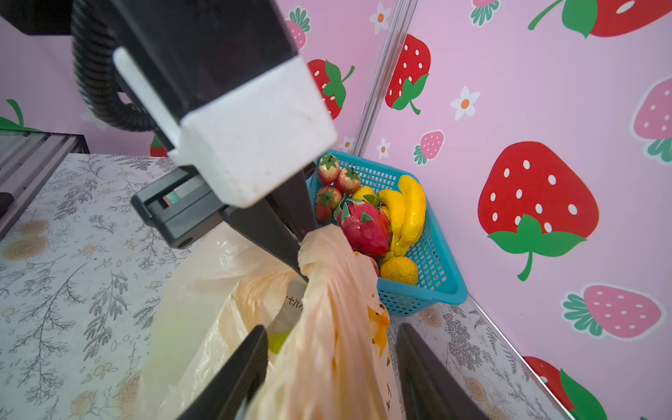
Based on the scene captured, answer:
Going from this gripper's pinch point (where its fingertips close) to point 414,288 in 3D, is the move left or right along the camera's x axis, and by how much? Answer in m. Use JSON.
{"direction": "right", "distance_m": 0.110}

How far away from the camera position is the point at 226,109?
0.061 metres

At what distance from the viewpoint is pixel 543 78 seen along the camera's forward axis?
390mm

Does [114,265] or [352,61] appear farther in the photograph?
[352,61]

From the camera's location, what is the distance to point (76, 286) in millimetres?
303

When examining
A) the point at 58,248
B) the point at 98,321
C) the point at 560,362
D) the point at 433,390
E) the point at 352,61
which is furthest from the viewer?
the point at 352,61

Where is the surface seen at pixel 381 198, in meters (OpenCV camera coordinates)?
(0.104, -0.012, 0.495)

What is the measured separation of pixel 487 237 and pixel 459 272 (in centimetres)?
17.1

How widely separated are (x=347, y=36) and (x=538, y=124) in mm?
477

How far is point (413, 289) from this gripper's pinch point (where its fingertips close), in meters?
0.244

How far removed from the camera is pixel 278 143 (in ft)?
0.225

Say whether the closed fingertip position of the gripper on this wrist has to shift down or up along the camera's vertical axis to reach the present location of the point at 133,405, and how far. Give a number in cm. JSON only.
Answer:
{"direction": "down", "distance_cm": 13.9}

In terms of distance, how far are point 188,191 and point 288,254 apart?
0.182 ft

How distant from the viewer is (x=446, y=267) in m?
0.368

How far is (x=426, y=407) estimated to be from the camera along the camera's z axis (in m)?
0.069

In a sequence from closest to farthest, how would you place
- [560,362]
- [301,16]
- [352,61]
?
[560,362], [301,16], [352,61]

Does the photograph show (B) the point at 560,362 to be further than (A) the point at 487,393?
Yes

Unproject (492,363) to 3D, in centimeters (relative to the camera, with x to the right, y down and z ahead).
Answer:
(25.6, 23.7, 37.4)

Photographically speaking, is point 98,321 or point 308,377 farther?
point 98,321

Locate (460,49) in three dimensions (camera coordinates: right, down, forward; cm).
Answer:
(28.1, -31.7, 51.5)

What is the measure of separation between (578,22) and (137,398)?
72.0 centimetres

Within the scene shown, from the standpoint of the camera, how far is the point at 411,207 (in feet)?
1.398

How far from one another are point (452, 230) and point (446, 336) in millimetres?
226

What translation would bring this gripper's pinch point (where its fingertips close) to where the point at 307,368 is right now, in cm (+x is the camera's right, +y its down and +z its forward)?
(-0.7, -0.1, -1.9)

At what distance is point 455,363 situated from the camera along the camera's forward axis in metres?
0.358

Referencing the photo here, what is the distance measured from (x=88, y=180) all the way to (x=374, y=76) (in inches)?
28.39

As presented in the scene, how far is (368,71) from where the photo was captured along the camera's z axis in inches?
27.45
